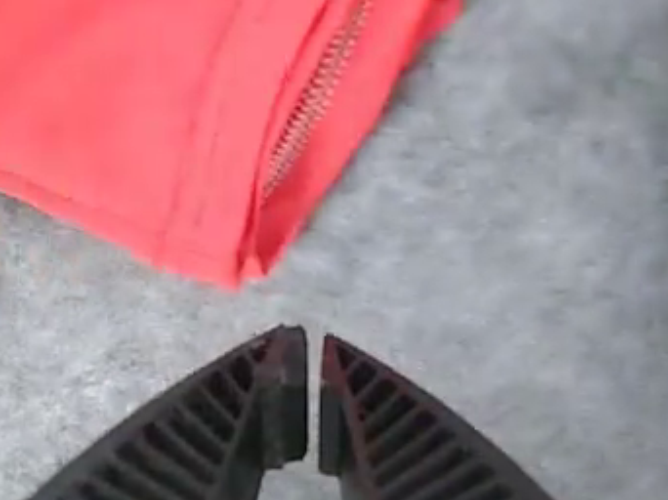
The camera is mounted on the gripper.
**For this image, determine the depth of the point at [241, 215]. A rough figure will do. Reply in plain English.**
Seen from the camera, the point at [241, 215] lies at a depth of 214 millimeters.

**Need the farther of the point at [352, 377] and the point at [647, 485] from the camera. Reply in plain English.**
Comparing the point at [352, 377] with the point at [647, 485], the object at greater depth is the point at [647, 485].

**Estimate depth: the point at [323, 270]. A rough figure will do. Reply in plain English.**
The estimated depth of the point at [323, 270] from the camera is 238 millimeters.

**what's the real distance the point at [647, 485] to the point at [497, 141]
A rough figure will do. Reply in plain English.**
The point at [647, 485] and the point at [497, 141] sit about 109 millimeters from each other.

**What distance is the point at [106, 137] from the camera at? A rough figure will do. Reply in plain English.**
The z-distance from the camera to the point at [106, 137] is 220 millimeters.

**Are the camera and the point at [12, 102] separated by more than 400 millimeters? True or false?**
False

**How long would a straight line from the point at [352, 377] to the point at [106, 137] be? A rough figure will do. Reply in plain English.**
A string stretched from the point at [352, 377] to the point at [106, 137] would measure 120 millimeters.

**How much distance separates the camera from the point at [497, 141]? A rough figure will do. Reply in plain English.**
As far as I can tell, the point at [497, 141] is 227 millimeters from the camera.

